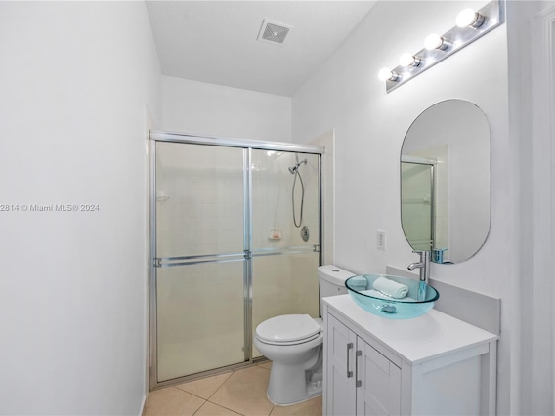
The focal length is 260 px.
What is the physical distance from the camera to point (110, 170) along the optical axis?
1051 mm

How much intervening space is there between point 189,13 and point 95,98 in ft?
3.98

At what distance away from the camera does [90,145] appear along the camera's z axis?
0.86 m

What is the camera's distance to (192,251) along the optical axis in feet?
6.66

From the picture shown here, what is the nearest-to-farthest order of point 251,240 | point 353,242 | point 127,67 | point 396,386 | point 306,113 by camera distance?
point 396,386, point 127,67, point 353,242, point 251,240, point 306,113

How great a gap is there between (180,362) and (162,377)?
0.46 ft

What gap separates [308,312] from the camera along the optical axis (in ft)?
7.65

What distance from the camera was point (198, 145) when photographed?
6.65ft

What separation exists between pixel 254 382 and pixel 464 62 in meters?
2.31

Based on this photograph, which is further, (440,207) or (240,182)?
(240,182)

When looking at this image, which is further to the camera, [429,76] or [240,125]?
[240,125]

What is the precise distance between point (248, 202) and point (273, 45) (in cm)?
125

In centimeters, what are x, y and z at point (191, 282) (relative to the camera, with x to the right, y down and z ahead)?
(-66, 58, 202)

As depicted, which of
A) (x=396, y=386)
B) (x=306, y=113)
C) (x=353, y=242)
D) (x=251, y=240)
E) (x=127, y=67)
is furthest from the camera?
(x=306, y=113)

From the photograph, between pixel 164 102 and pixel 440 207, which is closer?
pixel 440 207

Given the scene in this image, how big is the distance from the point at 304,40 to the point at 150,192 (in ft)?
5.25

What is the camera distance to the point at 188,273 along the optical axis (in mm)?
2016

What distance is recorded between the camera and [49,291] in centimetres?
68

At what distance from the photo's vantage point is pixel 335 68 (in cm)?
204

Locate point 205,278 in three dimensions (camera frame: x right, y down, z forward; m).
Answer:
(-0.56, 0.56, 2.07)

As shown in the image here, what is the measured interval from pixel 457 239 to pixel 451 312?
12.9 inches

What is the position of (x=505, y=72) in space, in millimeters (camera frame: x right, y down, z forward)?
(864, -511, 943)

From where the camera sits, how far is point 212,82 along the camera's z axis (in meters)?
2.62
